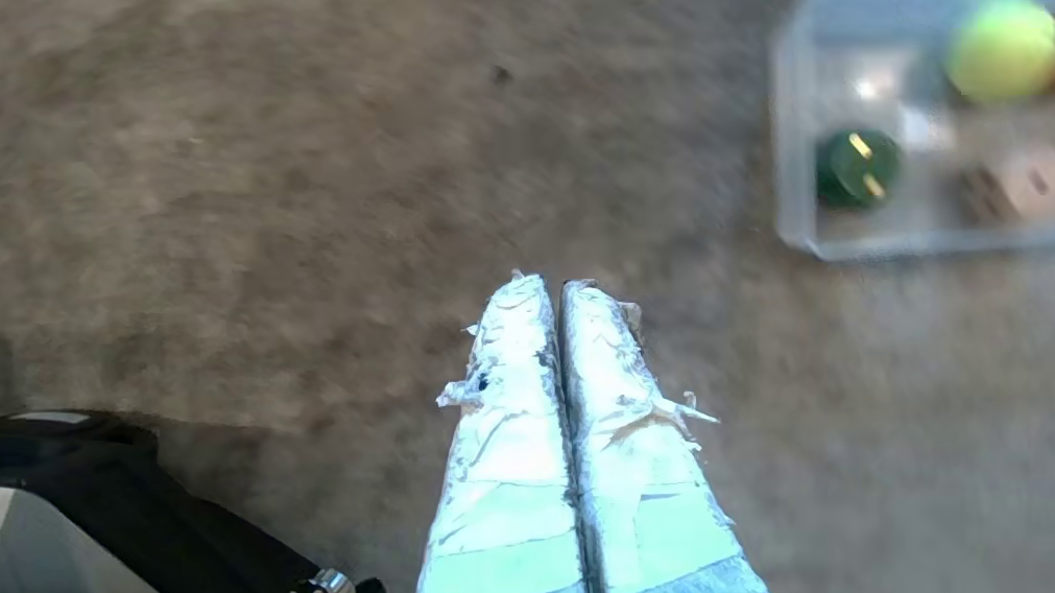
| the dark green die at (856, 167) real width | 58 mm. |
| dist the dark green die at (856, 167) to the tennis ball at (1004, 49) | 129 mm. |
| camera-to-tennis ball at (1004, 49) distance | 467 mm. |
